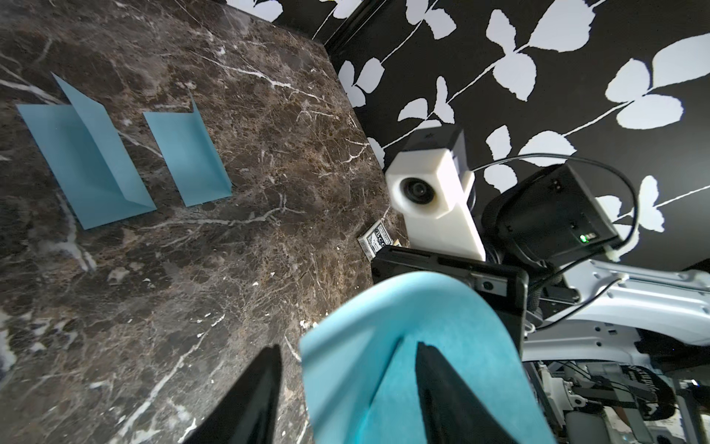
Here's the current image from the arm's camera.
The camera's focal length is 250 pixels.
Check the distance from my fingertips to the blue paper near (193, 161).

324mm

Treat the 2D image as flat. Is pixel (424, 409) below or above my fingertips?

below

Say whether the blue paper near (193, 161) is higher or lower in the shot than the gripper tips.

higher

